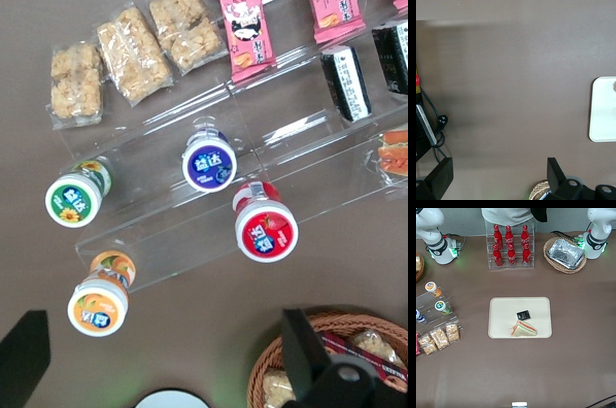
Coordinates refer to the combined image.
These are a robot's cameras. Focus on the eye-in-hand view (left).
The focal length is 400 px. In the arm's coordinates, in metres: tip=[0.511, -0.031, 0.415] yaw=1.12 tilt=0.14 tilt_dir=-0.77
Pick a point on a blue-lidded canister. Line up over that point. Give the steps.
Blue-lidded canister: pixel (209, 160)
Spot straight below the gripper: (196, 164)
Gap right in the picture ~ 0.014 m
Gap up in the picture ~ 0.003 m
Picture right, in the arm's axes = (cos(yaw), sin(yaw)) = (cos(1.12), sin(1.12)) = (0.436, 0.900)
Picture up, in the arm's axes = (-sin(yaw), cos(yaw)) = (-0.900, 0.436)
Move = gap right * picture right + gap up * picture up = 0.014 * (0.436, 0.900) + 0.003 * (-0.900, 0.436) = (0.003, 0.014) m
Target = tip + move = (0.511, -0.031) + (0.003, 0.014) = (0.514, -0.017) m
Length of the move = sqrt(0.003**2 + 0.014**2) = 0.014 m
Lined up before the move (within 0.02 m)? 0.014 < 0.02, so yes
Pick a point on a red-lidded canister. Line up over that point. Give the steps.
Red-lidded canister: pixel (265, 228)
Spot straight below the gripper: (196, 164)
Gap right in the picture ~ 0.062 m
Gap up in the picture ~ -0.044 m
Picture right, in the arm's axes = (cos(yaw), sin(yaw)) = (cos(1.12), sin(1.12)) = (0.436, 0.900)
Picture up, in the arm's axes = (-sin(yaw), cos(yaw)) = (-0.900, 0.436)
Move = gap right * picture right + gap up * picture up = 0.062 * (0.436, 0.900) + (-0.044) * (-0.900, 0.436) = (0.067, 0.037) m
Target = tip + move = (0.511, -0.031) + (0.067, 0.037) = (0.578, 0.006) m
Length of the move = sqrt(0.067**2 + 0.037**2) = 0.077 m
Lined up before the move (within 0.02 m)? 0.077 >= 0.02, so no
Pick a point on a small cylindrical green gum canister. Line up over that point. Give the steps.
Small cylindrical green gum canister: pixel (77, 196)
Spot straight below the gripper: (196, 164)
Gap right in the picture ~ -0.123 m
Gap up in the picture ~ -0.032 m
Picture right, in the arm's axes = (cos(yaw), sin(yaw)) = (cos(1.12), sin(1.12)) = (0.436, 0.900)
Picture up, in the arm's axes = (-sin(yaw), cos(yaw)) = (-0.900, 0.436)
Move = gap right * picture right + gap up * picture up = -0.123 * (0.436, 0.900) + (-0.032) * (-0.900, 0.436) = (-0.025, -0.125) m
Target = tip + move = (0.511, -0.031) + (-0.025, -0.125) = (0.486, -0.156) m
Length of the move = sqrt((-0.025)**2 + (-0.125)**2) = 0.127 m
Lined up before the move (within 0.02 m)? 0.127 >= 0.02, so no
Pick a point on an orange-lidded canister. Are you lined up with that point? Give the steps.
Orange-lidded canister: pixel (100, 302)
Spot straight below the gripper: (196, 164)
Gap right in the picture ~ -0.090 m
Gap up in the picture ~ -0.117 m
Picture right, in the arm's axes = (cos(yaw), sin(yaw)) = (cos(1.12), sin(1.12)) = (0.436, 0.900)
Picture up, in the arm's axes = (-sin(yaw), cos(yaw)) = (-0.900, 0.436)
Move = gap right * picture right + gap up * picture up = -0.090 * (0.436, 0.900) + (-0.117) * (-0.900, 0.436) = (0.066, -0.132) m
Target = tip + move = (0.511, -0.031) + (0.066, -0.132) = (0.577, -0.163) m
Length of the move = sqrt(0.066**2 + (-0.132)**2) = 0.148 m
Lined up (within 0.02 m)? 0.148 >= 0.02, so no
